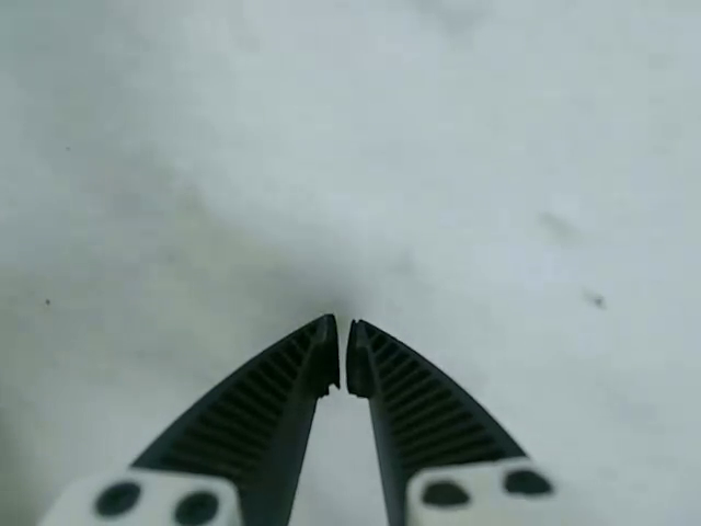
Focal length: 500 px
Prompt: Is the surface at (627,78) nearer than 0.24 meters to the camera or not? Return a boolean.
Response: true

Prompt: Is the surface at (20,73) nearer than 0.22 meters to the camera or not? Return a boolean.
Response: true

Prompt: Is the surface at (98,208) nearer than 0.2 meters to the camera or not? Return a boolean.
Response: true

Prompt: Is the surface at (342,238) nearer than 0.2 meters to the camera or not? Return a boolean.
Response: true

Prompt: Is the surface at (199,259) nearer than 0.17 meters to the camera or not? Return a boolean.
Response: true

Prompt: Is the surface at (343,396) nearer than 0.06 meters to the camera or not? Return a boolean.
Response: false

Prompt: Find the distance between the surface at (261,347) and the camera. In meters, please.
Response: 0.140

